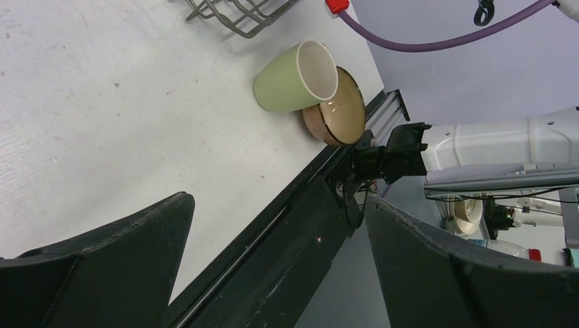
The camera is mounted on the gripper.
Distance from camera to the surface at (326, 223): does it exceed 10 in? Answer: yes
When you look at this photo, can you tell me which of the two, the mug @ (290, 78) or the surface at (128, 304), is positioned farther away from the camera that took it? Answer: the mug @ (290, 78)
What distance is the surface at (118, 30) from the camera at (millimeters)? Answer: approx. 312 mm
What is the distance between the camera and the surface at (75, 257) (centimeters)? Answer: approx. 6.9 cm
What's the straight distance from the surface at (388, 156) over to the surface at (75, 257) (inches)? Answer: approx. 19.2 in
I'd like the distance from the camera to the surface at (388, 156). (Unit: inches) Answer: approx. 19.8 in
